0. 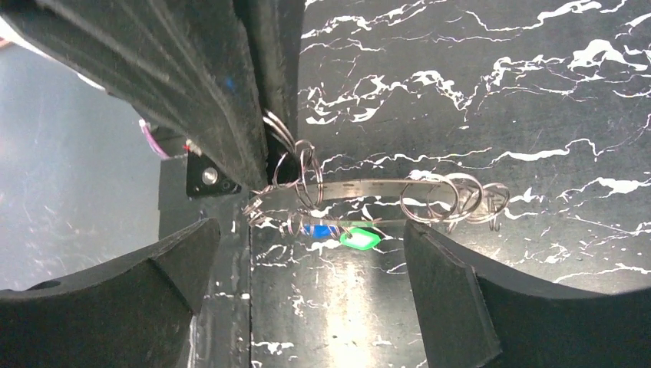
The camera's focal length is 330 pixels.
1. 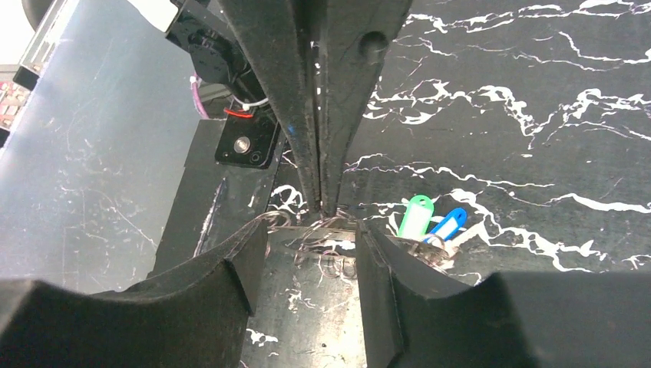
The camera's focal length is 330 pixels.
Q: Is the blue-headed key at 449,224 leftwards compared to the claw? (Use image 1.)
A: Nope.
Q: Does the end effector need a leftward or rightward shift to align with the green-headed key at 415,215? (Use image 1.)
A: The green-headed key at 415,215 lies to the gripper's right.
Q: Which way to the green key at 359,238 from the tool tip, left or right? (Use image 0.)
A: To grasp the green key at 359,238, the jaws have to slide right.
